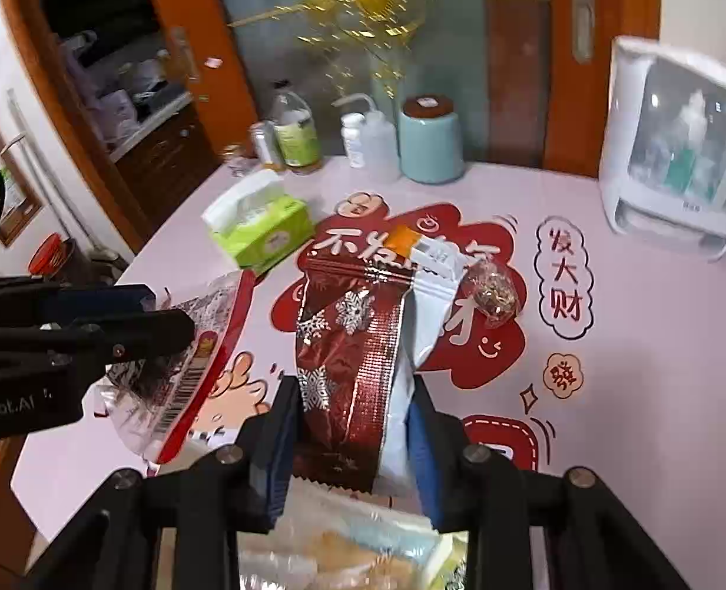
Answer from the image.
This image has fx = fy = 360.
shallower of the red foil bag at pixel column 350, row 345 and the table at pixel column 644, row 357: the red foil bag
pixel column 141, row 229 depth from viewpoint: 1261 mm
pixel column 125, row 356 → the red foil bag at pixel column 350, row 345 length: 81 mm
